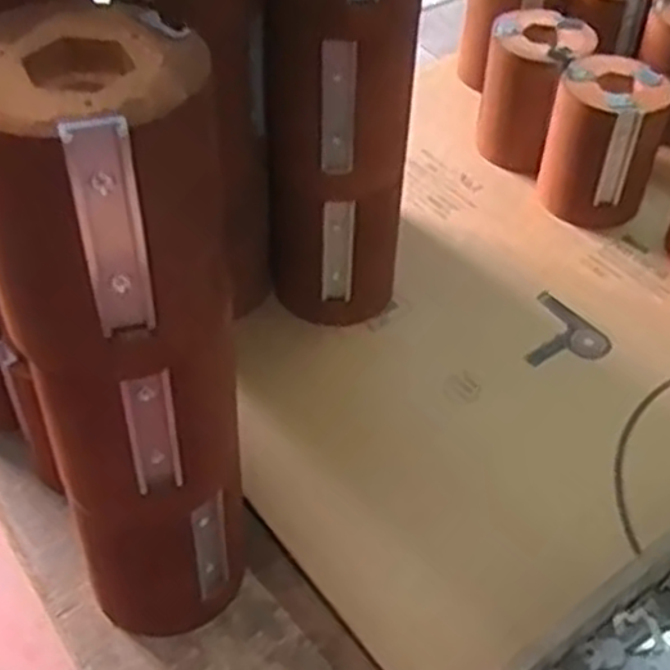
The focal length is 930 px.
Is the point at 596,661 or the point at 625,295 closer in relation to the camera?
the point at 596,661

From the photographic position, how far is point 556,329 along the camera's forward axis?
606 mm

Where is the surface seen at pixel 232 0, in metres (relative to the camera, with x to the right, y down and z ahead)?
(-0.051, -0.167, 0.466)

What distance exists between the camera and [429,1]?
91.5 centimetres

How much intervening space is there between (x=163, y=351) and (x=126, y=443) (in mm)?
56

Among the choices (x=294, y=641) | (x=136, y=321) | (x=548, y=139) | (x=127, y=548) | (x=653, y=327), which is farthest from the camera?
(x=548, y=139)

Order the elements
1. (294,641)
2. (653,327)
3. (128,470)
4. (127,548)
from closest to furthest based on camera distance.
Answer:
(128,470) → (127,548) → (294,641) → (653,327)

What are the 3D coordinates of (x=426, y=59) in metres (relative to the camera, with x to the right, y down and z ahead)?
(0.084, -0.252, 0.847)

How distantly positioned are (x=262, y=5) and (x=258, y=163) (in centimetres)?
9.4

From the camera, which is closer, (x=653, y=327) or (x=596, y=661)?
(x=596, y=661)

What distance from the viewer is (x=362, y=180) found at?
1.748 ft

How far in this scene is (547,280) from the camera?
639mm

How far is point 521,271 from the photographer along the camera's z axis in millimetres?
643

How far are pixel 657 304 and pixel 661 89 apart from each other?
0.152m

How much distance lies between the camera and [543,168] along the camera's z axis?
0.695 meters

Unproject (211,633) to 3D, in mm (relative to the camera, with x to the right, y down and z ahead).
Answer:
(-63, 152, 472)

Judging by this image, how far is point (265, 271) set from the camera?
1.957ft

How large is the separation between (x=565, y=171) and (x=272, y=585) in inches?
14.35

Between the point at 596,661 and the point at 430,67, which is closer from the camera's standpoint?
the point at 596,661

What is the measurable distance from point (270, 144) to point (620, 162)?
0.266 m

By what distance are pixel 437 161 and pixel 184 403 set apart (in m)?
0.434

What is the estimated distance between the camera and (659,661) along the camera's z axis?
1.339ft

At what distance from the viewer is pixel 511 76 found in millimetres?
682
